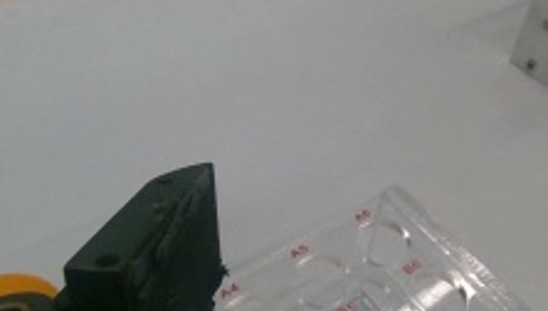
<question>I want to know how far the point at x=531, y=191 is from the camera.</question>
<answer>approximately 10.6 in</answer>
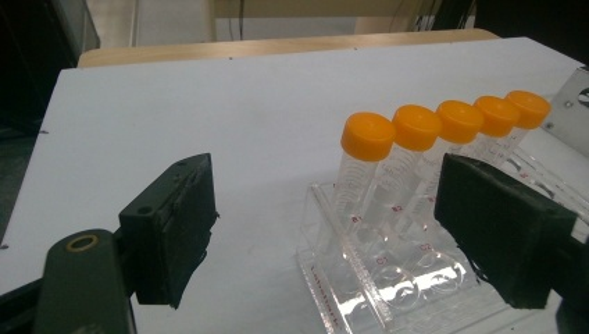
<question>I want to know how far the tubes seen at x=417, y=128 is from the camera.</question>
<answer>approximately 5.0 in</answer>
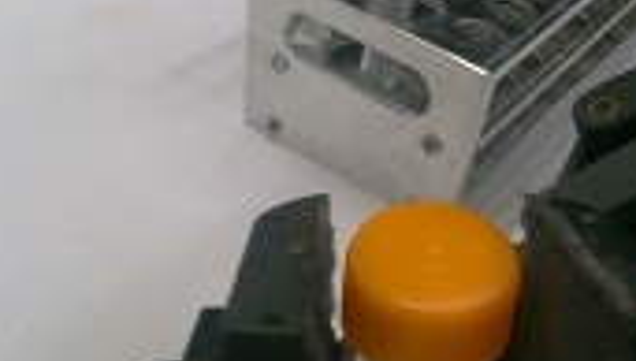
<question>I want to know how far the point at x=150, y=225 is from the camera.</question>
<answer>approximately 11.8 in</answer>
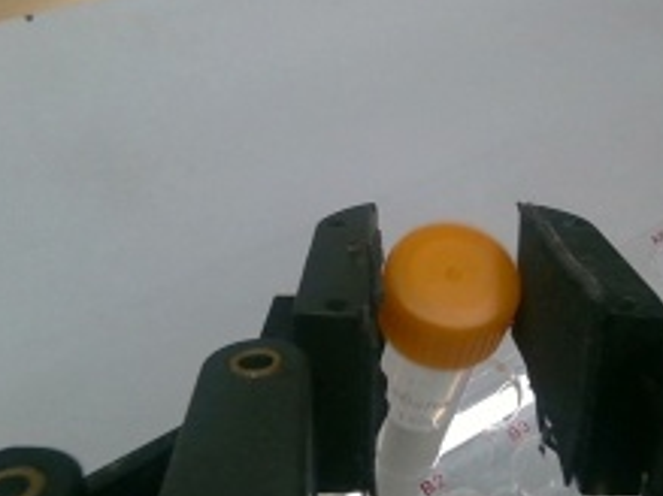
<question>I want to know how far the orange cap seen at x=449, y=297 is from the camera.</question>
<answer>approximately 3.8 in</answer>
